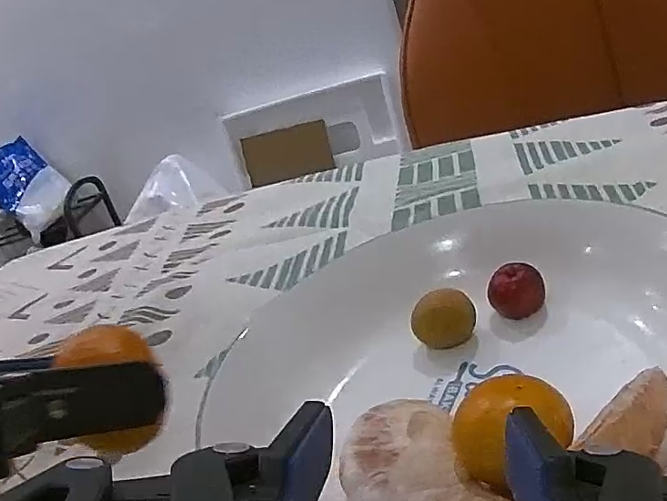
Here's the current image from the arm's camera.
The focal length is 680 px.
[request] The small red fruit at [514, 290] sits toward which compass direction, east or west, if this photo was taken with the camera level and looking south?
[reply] West.
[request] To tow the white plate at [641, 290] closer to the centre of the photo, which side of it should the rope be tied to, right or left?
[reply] Left.
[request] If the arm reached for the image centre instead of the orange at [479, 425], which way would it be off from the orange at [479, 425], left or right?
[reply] Left.
